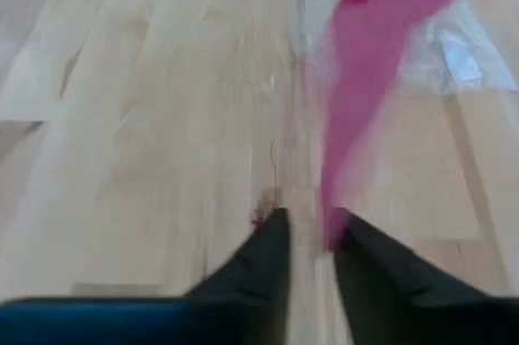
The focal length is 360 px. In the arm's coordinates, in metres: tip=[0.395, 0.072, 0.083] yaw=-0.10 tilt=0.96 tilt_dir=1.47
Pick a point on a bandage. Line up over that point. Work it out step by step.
Bandage: pixel (373, 71)
Spot straight below the gripper: (298, 300)
Error right in the image ≈ 0.058 m
Error up in the image ≈ 0.158 m
Image right, in the arm's axes = (cos(yaw), sin(yaw)) = (cos(-0.10), sin(-0.10)) = (0.995, -0.100)
Image up, in the arm's axes = (-sin(yaw), cos(yaw)) = (0.100, 0.995)
Move = error right * image right + error up * image up = 0.058 * (0.995, -0.100) + 0.158 * (0.100, 0.995) = (0.074, 0.151) m
New position = tip + move = (0.395, 0.072) + (0.074, 0.151) = (0.469, 0.223) m
Distance to move = sqrt(0.074^2 + 0.151^2) = 0.168 m
Lined up to begin with (within 0.02 m)? 0.168 >= 0.02, so no
